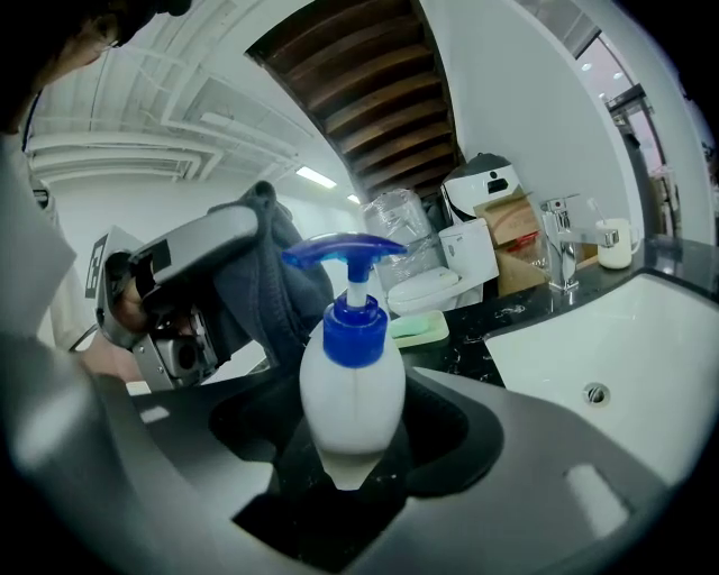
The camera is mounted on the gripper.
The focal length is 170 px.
- measured depth of the white soap dispenser at column 351, row 382: 0.2 ft
- nearest to cam (pixel column 253, row 153|pixel column 495, row 364): pixel column 495, row 364
- deeper object, pixel column 375, row 404 vs pixel column 389, row 171: pixel column 389, row 171
- pixel column 321, row 215 camera range: 11.2 ft
- the white soap dispenser at column 351, row 382 ↔ pixel column 422, row 221 distance: 4.3 ft
